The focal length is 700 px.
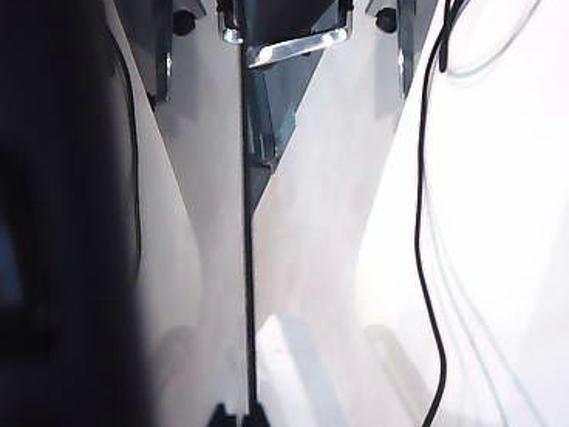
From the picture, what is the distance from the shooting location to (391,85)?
1.926m

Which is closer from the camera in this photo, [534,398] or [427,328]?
[534,398]

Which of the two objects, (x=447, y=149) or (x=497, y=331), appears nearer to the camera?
(x=497, y=331)

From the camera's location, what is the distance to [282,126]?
288.0cm

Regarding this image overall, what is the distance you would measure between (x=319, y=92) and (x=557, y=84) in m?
2.178

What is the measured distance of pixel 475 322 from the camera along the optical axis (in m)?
0.396

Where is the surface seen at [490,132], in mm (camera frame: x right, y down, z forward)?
(117, -46, 398)

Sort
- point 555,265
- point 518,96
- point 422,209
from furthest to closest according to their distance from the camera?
point 422,209, point 518,96, point 555,265

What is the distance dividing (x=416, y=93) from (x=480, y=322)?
16.9 cm

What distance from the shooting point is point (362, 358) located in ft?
1.724

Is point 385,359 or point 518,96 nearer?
point 518,96

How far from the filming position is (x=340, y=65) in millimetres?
2311

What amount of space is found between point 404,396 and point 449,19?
9.51 inches

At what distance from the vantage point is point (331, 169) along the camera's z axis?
2.304m

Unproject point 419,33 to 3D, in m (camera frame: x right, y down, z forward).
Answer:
(0.342, -0.455, 1.751)

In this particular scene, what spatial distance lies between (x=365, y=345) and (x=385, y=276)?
0.057 metres

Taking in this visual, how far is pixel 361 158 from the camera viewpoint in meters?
2.086

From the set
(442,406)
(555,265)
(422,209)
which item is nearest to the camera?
(555,265)

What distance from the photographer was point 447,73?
0.448 metres

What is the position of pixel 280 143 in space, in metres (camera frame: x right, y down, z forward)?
(-0.016, -0.292, 2.900)

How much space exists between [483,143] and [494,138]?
1.0 centimetres

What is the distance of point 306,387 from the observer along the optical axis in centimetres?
46.3

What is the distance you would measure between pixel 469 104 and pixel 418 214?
0.081 metres
